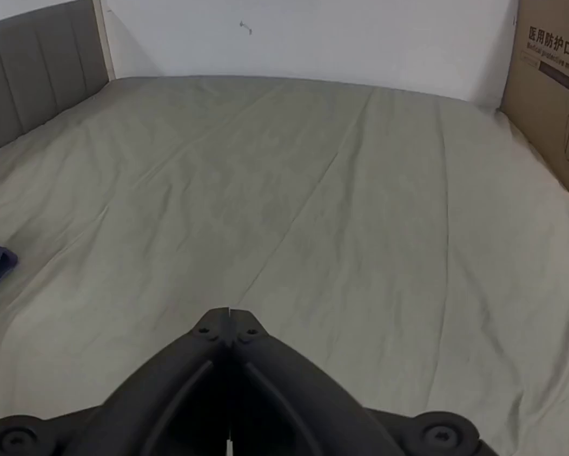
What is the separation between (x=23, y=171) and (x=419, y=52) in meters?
1.165

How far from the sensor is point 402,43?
83.1cm

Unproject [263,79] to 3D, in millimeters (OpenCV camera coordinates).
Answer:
(-56, -477, 919)

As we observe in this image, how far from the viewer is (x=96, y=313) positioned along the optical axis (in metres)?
0.299

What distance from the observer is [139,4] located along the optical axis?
830 millimetres

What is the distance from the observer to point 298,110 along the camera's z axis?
0.725 metres

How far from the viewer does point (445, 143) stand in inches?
24.87

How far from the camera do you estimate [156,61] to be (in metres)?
0.987

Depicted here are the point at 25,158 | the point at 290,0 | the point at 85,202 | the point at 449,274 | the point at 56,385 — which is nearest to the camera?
the point at 56,385

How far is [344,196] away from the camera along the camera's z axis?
47.9cm

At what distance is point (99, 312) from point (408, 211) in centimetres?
44.5

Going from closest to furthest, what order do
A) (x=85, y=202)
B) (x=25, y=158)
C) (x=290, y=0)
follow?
(x=85, y=202), (x=25, y=158), (x=290, y=0)

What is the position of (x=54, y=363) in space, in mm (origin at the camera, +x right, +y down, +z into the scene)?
(-231, 155, 246)

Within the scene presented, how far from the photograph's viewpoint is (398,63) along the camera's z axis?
2.870 feet

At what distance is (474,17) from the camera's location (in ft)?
2.355

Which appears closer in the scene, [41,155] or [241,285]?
[241,285]

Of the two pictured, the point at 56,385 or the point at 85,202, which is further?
the point at 85,202

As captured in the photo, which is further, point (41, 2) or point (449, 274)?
point (41, 2)

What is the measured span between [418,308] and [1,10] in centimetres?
199.7

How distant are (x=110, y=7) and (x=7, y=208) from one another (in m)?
0.942

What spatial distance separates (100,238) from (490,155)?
0.795m

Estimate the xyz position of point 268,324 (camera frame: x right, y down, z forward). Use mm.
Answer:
(-15, 101, 316)

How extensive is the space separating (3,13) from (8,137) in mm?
1043
